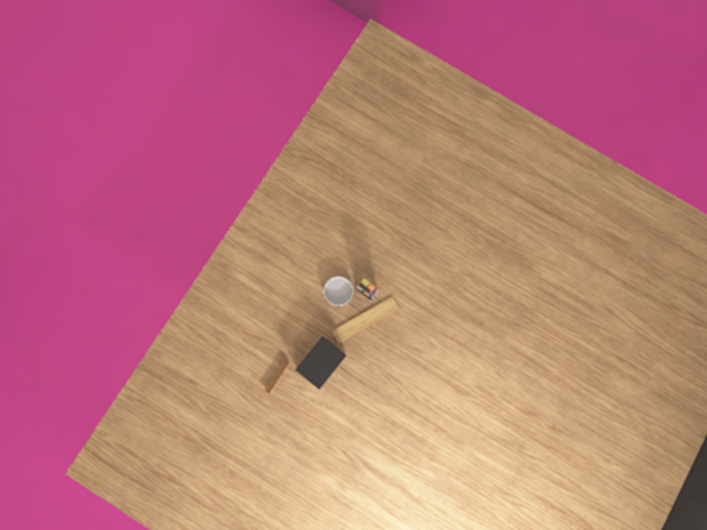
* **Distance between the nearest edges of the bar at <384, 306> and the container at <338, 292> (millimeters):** 31
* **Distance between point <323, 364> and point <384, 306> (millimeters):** 162
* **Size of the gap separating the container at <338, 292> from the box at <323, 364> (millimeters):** 60
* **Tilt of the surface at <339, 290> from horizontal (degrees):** 0
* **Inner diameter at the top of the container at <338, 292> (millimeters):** 52
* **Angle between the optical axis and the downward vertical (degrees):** 8
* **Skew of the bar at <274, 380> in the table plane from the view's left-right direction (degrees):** 58
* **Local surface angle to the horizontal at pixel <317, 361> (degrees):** 0
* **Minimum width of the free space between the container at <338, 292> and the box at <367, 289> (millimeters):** 7
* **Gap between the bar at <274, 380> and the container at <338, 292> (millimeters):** 133
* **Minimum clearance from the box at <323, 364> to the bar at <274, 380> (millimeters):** 18
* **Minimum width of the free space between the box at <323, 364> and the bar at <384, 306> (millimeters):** 8
